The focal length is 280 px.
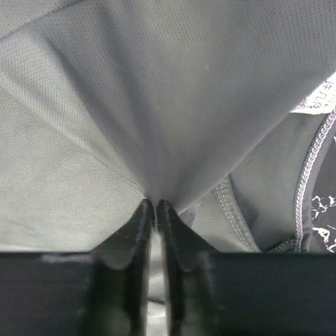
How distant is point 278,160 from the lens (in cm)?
16.3

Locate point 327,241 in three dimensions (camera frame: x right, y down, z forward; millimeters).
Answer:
(116, 54, 201)

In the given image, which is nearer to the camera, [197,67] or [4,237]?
[197,67]

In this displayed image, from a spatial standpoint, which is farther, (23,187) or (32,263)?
(23,187)

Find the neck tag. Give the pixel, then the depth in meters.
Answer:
(323, 94), 0.140 meters

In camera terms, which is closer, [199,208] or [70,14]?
[70,14]

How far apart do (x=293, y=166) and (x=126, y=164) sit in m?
0.100

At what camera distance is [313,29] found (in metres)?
0.123

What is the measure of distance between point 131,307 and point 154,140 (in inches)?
4.16

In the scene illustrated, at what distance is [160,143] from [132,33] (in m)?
0.061

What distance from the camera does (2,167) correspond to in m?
0.180

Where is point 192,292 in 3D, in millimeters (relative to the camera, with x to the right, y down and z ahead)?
(4, 22, 48)

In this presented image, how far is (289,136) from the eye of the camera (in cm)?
15.5

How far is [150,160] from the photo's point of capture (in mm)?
167

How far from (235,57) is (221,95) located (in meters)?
0.020

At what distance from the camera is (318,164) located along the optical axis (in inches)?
6.42

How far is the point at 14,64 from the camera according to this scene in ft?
0.445

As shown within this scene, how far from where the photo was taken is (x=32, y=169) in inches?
7.15
